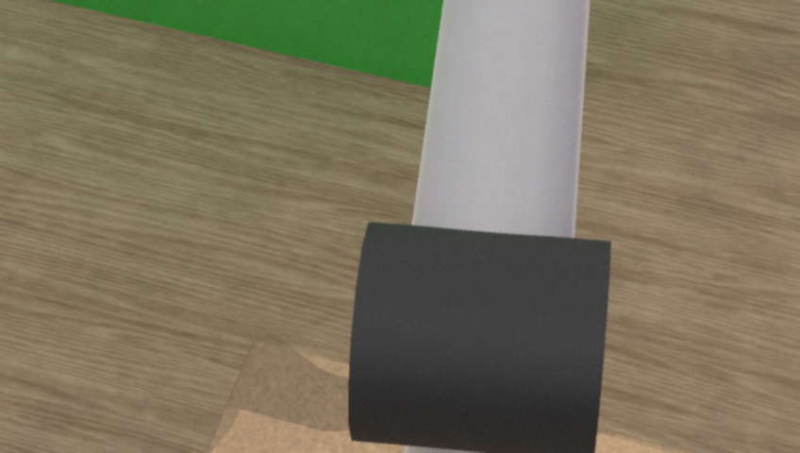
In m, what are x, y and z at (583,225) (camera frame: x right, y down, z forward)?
(0.199, -0.002, 2.249)

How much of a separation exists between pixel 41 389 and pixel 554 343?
4.666 ft

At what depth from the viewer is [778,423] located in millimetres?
2090

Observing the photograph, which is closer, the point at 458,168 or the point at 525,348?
the point at 525,348

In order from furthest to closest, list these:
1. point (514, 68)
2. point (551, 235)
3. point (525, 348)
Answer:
point (514, 68), point (551, 235), point (525, 348)

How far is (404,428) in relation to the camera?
2.611ft

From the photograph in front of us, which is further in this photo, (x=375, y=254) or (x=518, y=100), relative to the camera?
(x=518, y=100)

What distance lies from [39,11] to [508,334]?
176.8cm

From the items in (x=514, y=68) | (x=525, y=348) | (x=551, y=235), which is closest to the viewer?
(x=525, y=348)

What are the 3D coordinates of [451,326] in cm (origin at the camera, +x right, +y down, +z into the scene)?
(1.9, 3.7, 77.9)

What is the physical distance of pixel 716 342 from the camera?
2152mm

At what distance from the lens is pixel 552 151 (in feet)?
2.82

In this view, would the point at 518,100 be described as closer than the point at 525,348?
No

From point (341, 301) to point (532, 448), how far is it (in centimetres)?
139.4

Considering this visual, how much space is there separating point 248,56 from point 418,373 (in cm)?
165.7

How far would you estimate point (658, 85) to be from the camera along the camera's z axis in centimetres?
237.2

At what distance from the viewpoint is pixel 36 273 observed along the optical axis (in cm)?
221.8

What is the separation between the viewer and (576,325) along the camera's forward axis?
77.6 cm

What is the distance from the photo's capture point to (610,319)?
2171mm

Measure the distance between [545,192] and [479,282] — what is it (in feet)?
0.24

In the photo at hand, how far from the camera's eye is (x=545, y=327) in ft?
2.55

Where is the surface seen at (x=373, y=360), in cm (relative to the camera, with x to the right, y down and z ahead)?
(-1.0, 5.0, 78.2)

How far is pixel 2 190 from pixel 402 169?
17.42 inches
